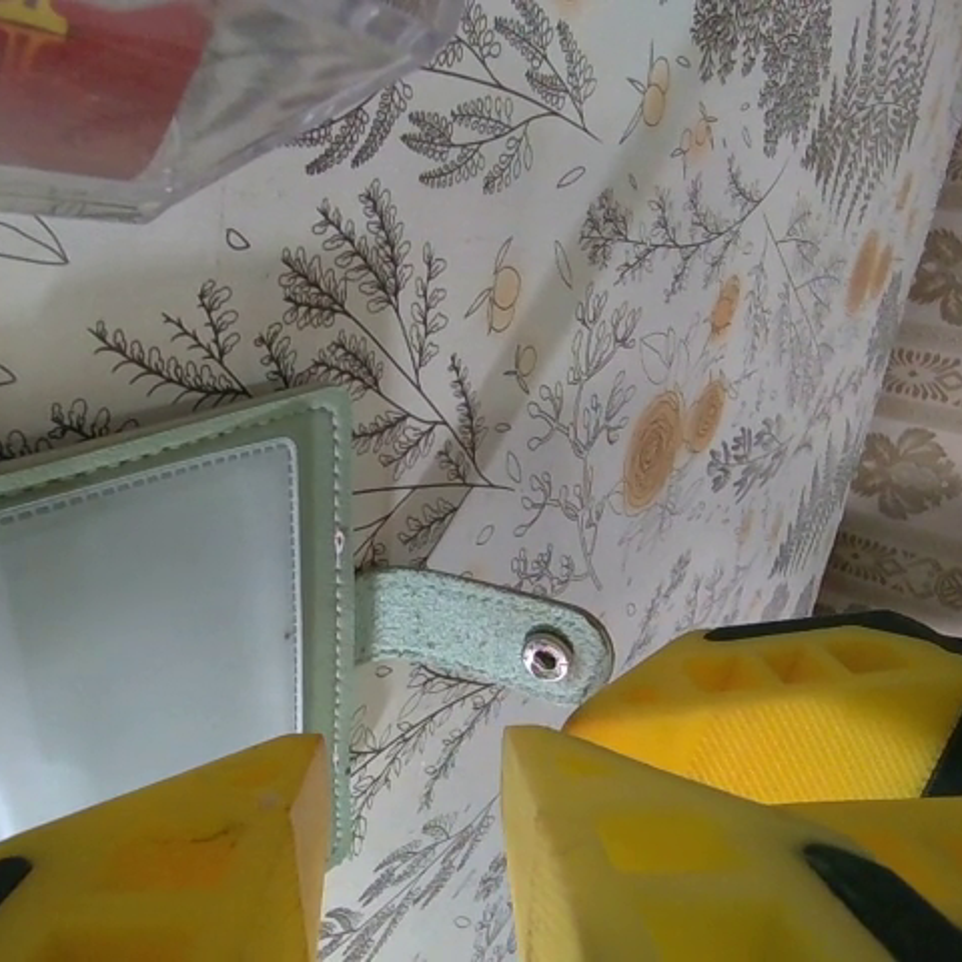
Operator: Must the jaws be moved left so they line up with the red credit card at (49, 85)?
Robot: Yes.
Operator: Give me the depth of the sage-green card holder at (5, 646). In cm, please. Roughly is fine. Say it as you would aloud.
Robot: Ten centimetres.
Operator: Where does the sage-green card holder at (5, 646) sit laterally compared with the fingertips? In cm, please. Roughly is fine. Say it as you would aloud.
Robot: Five centimetres to the left.
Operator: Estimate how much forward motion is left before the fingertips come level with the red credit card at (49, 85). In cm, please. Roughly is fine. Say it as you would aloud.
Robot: One centimetre.
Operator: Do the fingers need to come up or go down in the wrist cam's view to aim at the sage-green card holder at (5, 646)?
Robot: Up.
